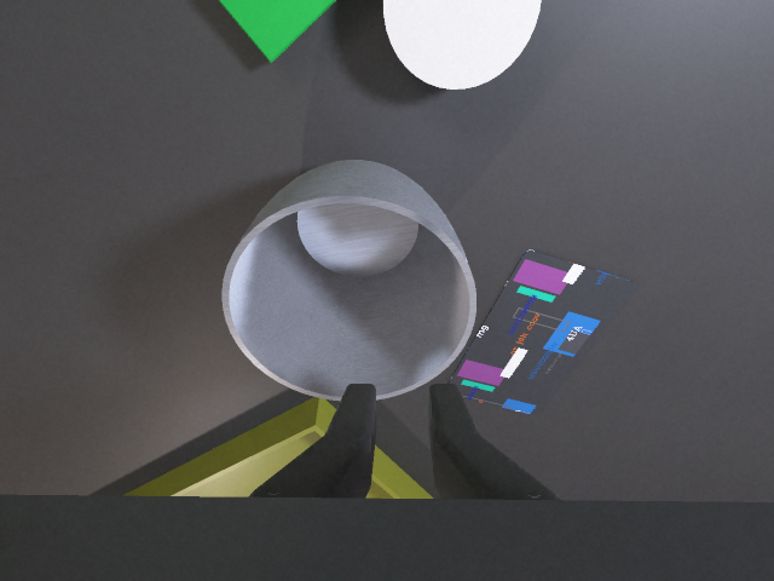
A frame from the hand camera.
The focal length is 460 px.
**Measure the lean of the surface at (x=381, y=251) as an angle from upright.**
about 90°

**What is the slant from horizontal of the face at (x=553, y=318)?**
about 0°

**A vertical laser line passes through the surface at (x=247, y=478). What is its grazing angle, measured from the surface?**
about 90°

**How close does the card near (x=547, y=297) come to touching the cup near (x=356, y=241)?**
about 4.1 cm

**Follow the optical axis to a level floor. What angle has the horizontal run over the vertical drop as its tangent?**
about 34°

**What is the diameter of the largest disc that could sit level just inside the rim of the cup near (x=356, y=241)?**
about 6.6 cm

